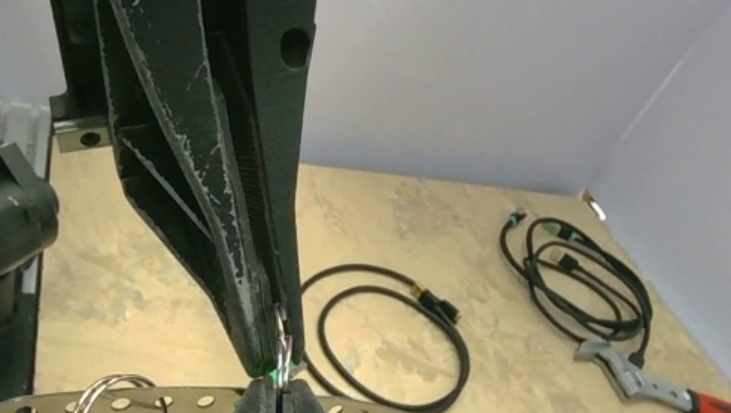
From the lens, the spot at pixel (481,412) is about 56.8 cm away.
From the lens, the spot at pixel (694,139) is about 85.6 cm away.
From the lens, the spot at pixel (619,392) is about 65.6 cm away.
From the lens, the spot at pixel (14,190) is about 37.4 cm away.
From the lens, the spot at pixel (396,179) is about 81.5 cm away.
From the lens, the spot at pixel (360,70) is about 74.7 cm away.
